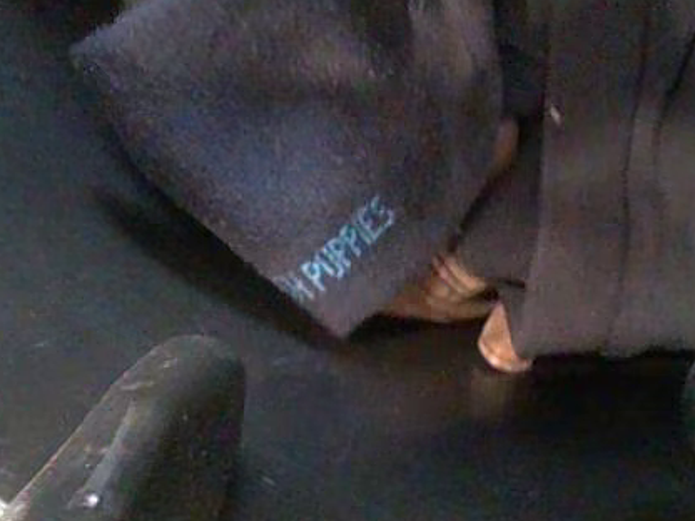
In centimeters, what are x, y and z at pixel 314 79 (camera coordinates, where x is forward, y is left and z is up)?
(12.8, 0.6, 3.3)

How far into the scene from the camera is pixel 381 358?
0.148 meters

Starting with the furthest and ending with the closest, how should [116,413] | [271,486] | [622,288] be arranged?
[622,288], [271,486], [116,413]

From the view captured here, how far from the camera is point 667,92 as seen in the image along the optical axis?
0.467 feet

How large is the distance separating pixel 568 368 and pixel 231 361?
9.2cm

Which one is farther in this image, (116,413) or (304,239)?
(304,239)

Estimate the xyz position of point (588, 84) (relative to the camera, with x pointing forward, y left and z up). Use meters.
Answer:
(0.143, -0.051, 0.038)

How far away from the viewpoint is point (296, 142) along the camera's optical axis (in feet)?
0.424

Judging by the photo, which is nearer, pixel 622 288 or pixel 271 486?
pixel 271 486

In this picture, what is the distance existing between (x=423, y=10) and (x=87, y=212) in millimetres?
77

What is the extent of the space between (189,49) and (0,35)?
5.7 cm

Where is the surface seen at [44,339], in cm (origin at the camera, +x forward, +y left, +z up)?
(10.9, 4.7, -1.2)

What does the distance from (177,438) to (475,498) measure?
0.059m

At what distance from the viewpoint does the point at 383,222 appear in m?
0.135

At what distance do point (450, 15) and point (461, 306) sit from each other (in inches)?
2.50

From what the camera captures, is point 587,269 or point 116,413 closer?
point 116,413

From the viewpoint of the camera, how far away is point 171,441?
0.241ft

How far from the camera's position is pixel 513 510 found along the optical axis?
0.110 meters

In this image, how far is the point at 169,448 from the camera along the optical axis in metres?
0.073

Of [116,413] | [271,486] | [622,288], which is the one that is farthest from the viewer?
[622,288]

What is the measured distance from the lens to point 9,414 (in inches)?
3.69

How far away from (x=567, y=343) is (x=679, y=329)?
0.99 inches

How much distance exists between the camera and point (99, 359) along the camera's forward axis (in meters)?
0.112
